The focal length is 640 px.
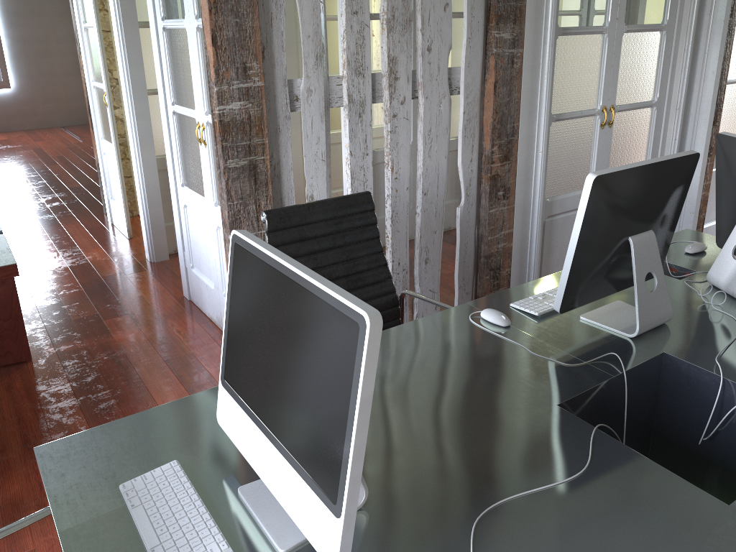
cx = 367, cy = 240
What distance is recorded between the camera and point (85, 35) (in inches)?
191

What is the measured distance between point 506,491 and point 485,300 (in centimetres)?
88

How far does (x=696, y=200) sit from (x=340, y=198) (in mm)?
2635

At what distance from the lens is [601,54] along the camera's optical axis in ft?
10.7

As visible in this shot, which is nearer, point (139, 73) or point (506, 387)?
point (506, 387)

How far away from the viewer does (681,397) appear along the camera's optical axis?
66.9 inches

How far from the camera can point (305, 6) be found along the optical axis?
2.27 meters

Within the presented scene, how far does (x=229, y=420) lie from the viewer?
50.2 inches

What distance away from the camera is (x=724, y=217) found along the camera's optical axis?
2177 mm

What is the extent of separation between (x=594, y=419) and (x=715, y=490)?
1.34ft

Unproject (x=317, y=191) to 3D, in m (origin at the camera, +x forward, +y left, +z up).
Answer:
(2.50, 0.20, 0.19)

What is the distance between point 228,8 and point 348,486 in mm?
1658

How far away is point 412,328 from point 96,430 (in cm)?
88

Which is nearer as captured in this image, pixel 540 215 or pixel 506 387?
pixel 506 387

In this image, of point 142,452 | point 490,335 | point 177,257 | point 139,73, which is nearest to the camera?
point 142,452

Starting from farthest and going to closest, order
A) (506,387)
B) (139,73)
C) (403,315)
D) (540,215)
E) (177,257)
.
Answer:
(177,257) → (139,73) → (540,215) → (403,315) → (506,387)

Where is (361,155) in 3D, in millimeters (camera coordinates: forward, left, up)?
(2571, 28, 343)

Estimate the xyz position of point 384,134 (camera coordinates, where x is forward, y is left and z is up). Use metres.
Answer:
(2.62, -0.07, 0.44)

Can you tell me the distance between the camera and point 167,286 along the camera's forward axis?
4.10m

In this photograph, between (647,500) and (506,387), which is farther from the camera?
(506,387)

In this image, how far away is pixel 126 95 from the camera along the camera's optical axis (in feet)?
13.6

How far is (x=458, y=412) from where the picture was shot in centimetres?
147

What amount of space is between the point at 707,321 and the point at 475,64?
4.78 feet
